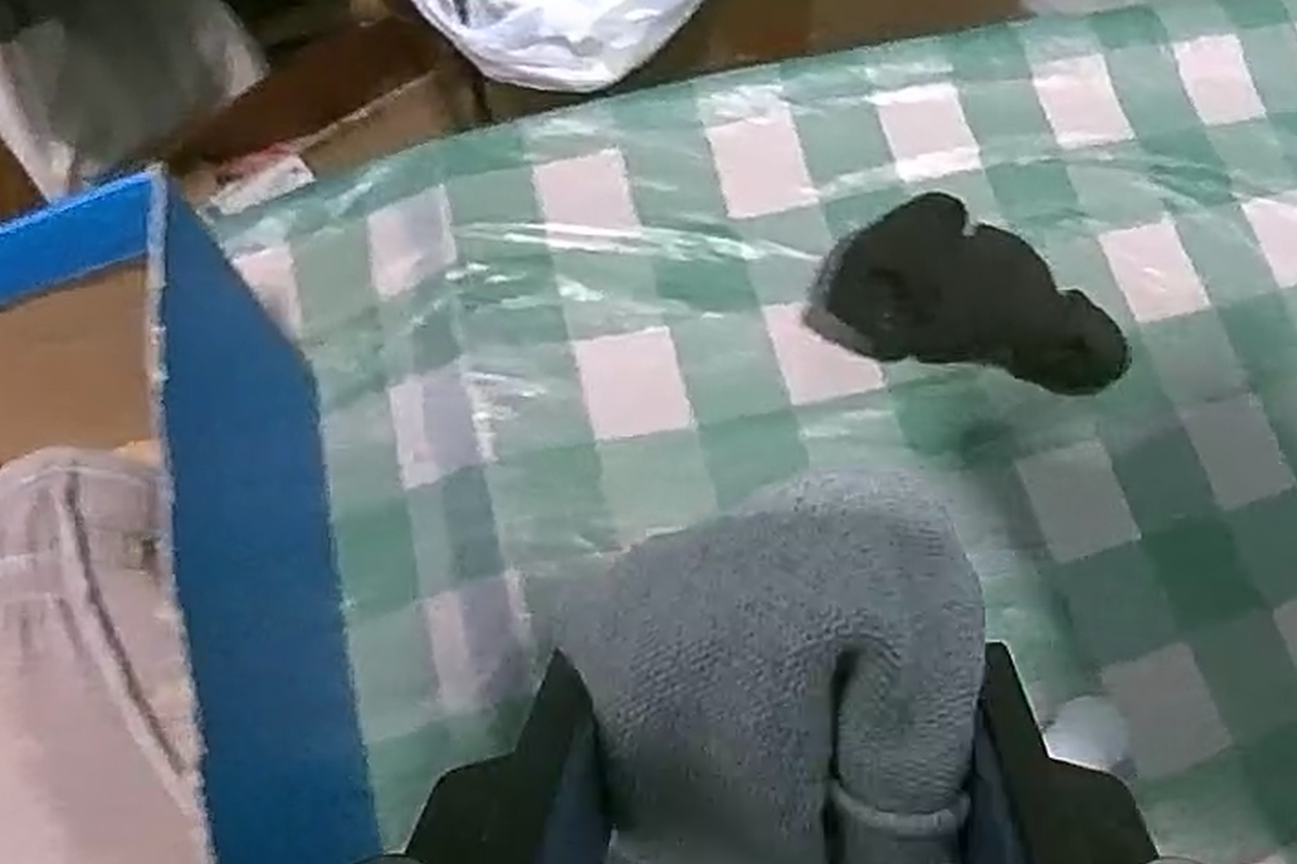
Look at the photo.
Q: If a scanner read this picture from top to bottom, which of the black sock near (x=965, y=301) or the grey sock near (x=782, y=668) would get scanned last?
A: the grey sock
Q: Scanning this photo from bottom to top, which do you reach first, the black sock near (x=965, y=301) or the grey sock near (x=782, y=668)?
A: the grey sock
